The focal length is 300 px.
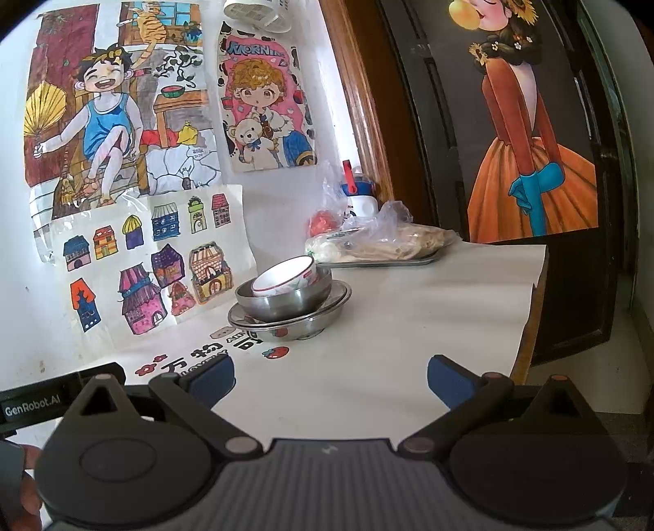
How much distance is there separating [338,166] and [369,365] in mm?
641

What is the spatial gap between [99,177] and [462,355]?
1.853ft

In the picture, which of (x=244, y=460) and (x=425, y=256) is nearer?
(x=244, y=460)

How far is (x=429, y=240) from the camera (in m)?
0.543

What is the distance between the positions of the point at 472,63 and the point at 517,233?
60.9cm

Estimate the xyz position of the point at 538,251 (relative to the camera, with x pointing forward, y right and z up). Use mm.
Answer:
(448, 372, 58)

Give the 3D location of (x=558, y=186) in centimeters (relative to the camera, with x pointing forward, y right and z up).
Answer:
(81.2, 81.0, 34.6)

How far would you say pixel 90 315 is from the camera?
1.224ft

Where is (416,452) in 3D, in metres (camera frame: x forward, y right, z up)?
(0.052, 0.017, -0.034)

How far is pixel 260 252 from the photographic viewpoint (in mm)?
629

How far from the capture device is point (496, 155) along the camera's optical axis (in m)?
0.820

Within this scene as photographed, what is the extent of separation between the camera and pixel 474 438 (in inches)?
2.07

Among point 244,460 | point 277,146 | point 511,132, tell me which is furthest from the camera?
point 511,132

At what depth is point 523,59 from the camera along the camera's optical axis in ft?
2.238

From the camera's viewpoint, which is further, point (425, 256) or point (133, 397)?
point (425, 256)

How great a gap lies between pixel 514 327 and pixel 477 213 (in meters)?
0.748

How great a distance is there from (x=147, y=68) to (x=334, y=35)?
0.522 meters

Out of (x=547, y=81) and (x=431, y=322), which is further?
(x=547, y=81)

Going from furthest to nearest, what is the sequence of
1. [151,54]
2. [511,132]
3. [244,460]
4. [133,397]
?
[511,132] > [151,54] > [133,397] > [244,460]

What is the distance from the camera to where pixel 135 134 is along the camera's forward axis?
40.3cm

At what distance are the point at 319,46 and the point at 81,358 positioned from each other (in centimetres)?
94.6

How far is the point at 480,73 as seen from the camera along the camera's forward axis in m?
0.736

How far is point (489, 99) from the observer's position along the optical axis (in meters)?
0.762
